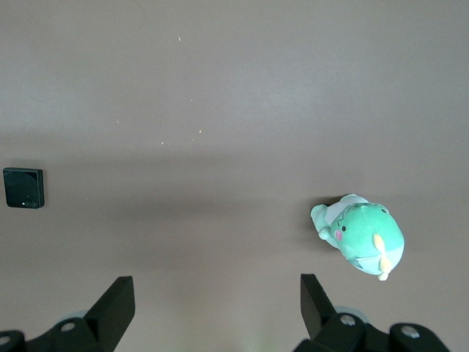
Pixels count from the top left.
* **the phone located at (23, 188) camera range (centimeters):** 58.7
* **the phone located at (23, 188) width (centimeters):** 7.8
